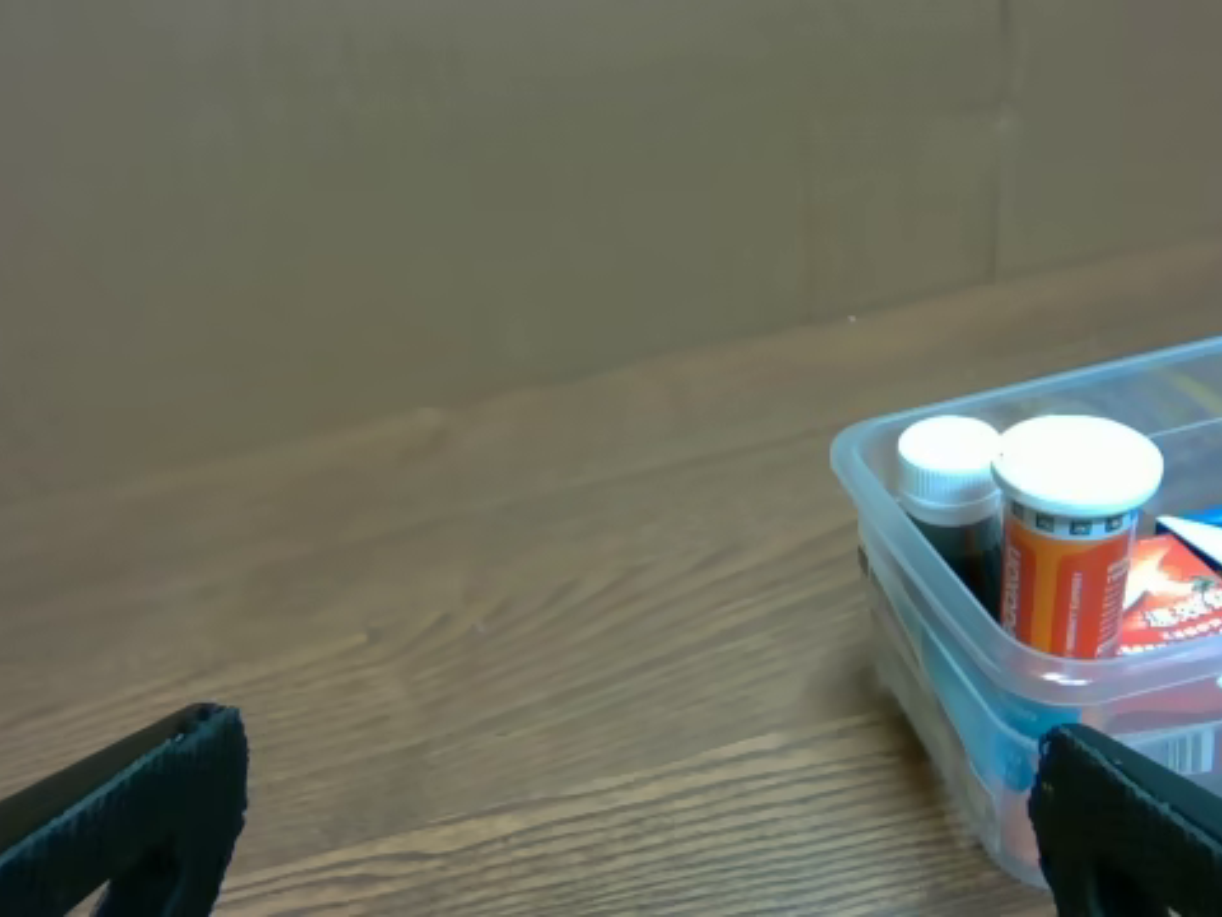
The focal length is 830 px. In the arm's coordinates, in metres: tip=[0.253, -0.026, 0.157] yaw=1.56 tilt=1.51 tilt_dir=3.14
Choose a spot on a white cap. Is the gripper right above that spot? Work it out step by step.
White cap: pixel (948, 444)
Going straight down, the gripper lands: below the picture
Gap right in the picture: about 0.083 m
Gap up in the picture: about 0.145 m
Picture right, in the arm's axes = (cos(yaw), sin(yaw)) = (cos(1.56), sin(1.56)) = (0.011, 1.000)
Picture up, in the arm's axes = (-sin(yaw), cos(yaw)) = (-1.000, 0.011)
Move = gap right * picture right + gap up * picture up = 0.083 * (0.011, 1.000) + 0.145 * (-1.000, 0.011) = (-0.144, 0.085) m
Goal = tip + move = (0.253, -0.026) + (-0.144, 0.085) = (0.109, 0.059) m
Length of the move = sqrt((-0.144)^2 + 0.085^2) = 0.167 m
Lined up (within 0.02 m)? 0.167 >= 0.02, so no
